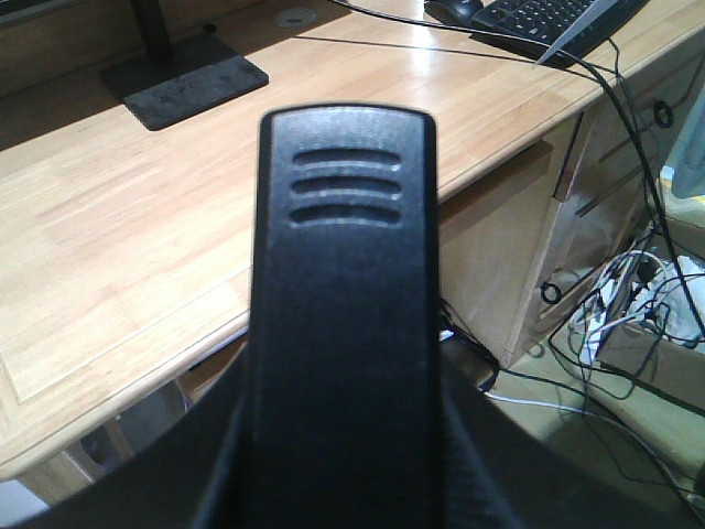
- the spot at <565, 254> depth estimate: 1.024 metres
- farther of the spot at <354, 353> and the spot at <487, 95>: the spot at <487, 95>
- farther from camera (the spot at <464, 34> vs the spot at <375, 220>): the spot at <464, 34>
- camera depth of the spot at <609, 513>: 0.067 metres
